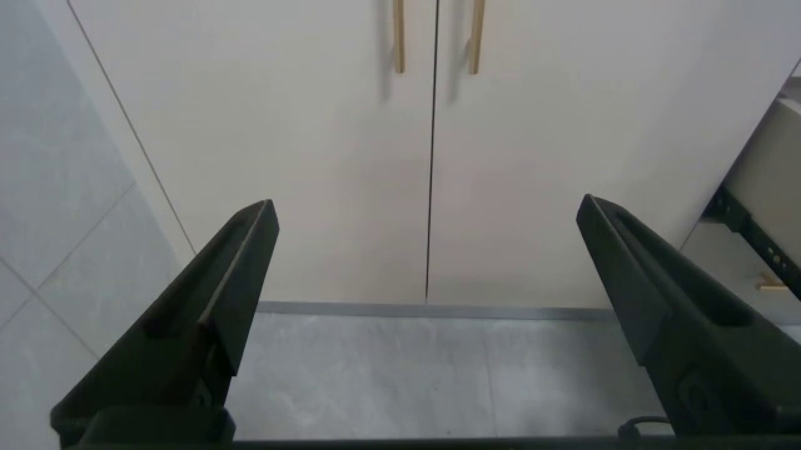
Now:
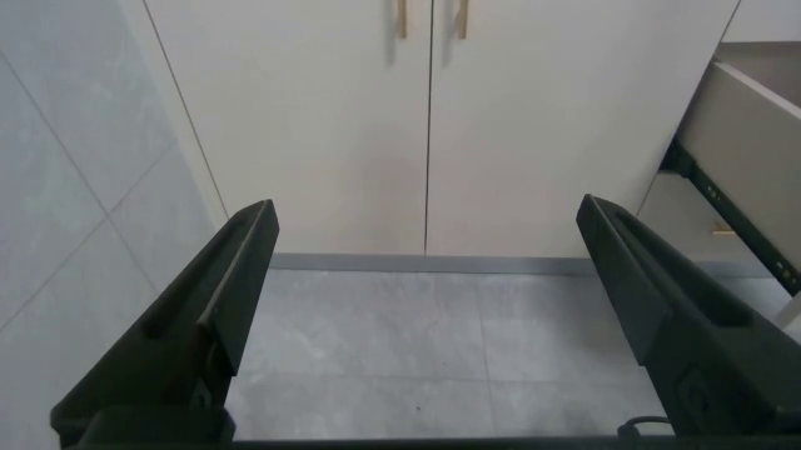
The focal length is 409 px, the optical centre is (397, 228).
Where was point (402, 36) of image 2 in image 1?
[399, 71]
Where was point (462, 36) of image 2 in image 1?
[473, 71]
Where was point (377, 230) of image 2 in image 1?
[371, 279]
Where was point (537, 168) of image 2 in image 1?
[558, 215]
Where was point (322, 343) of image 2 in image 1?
[309, 406]
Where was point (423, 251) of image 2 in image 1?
[424, 300]
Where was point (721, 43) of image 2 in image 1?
[791, 77]
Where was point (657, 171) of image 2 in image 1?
[699, 219]
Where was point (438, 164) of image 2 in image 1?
[442, 211]
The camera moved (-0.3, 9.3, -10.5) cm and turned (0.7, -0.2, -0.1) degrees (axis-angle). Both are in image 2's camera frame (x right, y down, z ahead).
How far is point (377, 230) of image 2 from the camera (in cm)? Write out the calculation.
Match in image 1: (371, 279)
Lens distortion: small
Without the rotation = (371, 279) rotated by (-0.7, 0.2, 0.1) degrees = (372, 284)
Disparity in y = 284 - 230 = 54 px
Pixels from centre = 284 - 228 = 56 px
Depth = (focal length · move down - pixels from centre · move ahead) / disparity = (409 · 9.3 - 56 · (-10.5)) / 54 = (3803.7 - (-588)) / 54 = 4391.7 / 54 = 81.3 cm
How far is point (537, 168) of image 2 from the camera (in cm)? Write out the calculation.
Match in image 1: (558, 215)
Lens distortion: small
Without the rotation = (558, 215) rotated by (-0.7, 0.2, 0.1) degrees = (560, 220)
Disparity in y = 220 - 168 = 52 px
Pixels from centre = 220 - 228 = -8 px
Depth = (focal length · move down - pixels from centre · move ahead) / disparity = (409 · 9.3 - (-8) · (-10.5)) / 52 = (3803.7 - 84) / 52 = 3719.7 / 52 = 71.5 cm
